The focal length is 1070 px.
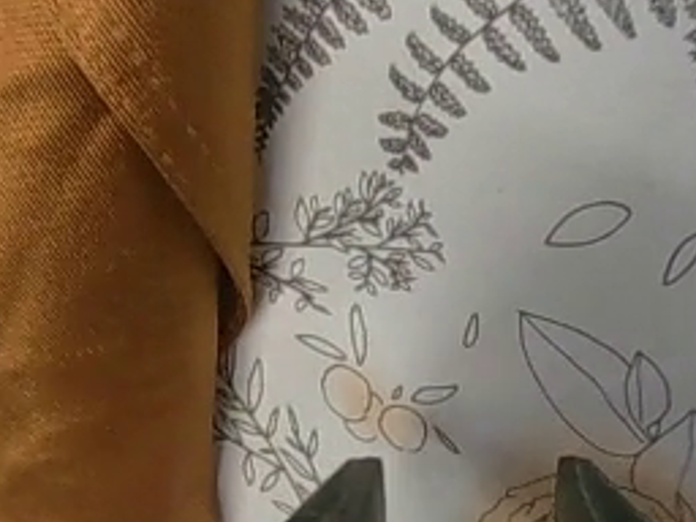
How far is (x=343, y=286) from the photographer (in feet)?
0.531

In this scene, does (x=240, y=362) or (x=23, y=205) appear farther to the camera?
(x=240, y=362)

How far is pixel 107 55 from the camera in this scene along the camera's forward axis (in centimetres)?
13.0

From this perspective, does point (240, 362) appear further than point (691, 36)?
Yes

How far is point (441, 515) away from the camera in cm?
16.7

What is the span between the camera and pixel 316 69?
152 millimetres

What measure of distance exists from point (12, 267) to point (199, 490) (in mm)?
54

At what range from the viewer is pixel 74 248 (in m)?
0.143

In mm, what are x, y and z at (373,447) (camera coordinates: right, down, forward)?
(4, 30, 169)

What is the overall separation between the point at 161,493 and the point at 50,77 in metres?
0.070

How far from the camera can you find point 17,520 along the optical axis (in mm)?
162

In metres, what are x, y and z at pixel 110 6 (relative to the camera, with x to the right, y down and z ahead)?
(-0.027, -0.029, 0.128)

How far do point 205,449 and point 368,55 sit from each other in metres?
0.070

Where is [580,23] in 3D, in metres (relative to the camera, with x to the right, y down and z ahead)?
(0.029, -0.029, 0.132)

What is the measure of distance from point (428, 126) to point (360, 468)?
4.7 cm

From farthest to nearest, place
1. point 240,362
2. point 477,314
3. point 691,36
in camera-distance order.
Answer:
point 240,362, point 477,314, point 691,36

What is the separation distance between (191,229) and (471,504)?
0.195 ft

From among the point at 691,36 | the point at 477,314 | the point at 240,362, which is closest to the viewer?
the point at 691,36

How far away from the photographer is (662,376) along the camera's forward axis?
141 mm

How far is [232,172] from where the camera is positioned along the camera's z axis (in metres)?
0.149

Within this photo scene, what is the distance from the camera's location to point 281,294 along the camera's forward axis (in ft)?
0.552

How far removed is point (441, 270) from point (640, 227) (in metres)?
0.030
